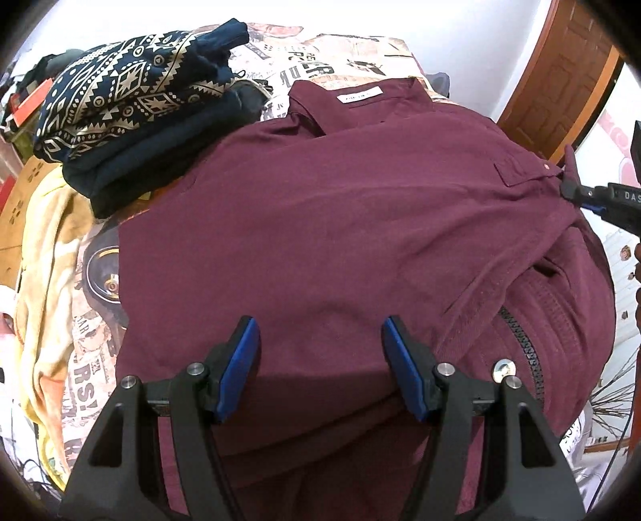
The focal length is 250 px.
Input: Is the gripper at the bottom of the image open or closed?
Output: The gripper is open.
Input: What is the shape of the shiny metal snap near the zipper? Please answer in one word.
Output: Round
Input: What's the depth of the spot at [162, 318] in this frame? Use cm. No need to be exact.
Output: 14
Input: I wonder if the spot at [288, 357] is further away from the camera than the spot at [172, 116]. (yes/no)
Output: no
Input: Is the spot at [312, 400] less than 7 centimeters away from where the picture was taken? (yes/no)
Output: no
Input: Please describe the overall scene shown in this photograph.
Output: A maroon garment with a zipper and a metal snap is spread out in front of a black gripper with blue pads. Folded dark clothing, including a navy item with a white pattern, lies behind it on fabric printed with newspaper-like text. A brown door and a pale wall are visible in the background.
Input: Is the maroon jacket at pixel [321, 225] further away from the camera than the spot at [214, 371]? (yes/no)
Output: yes
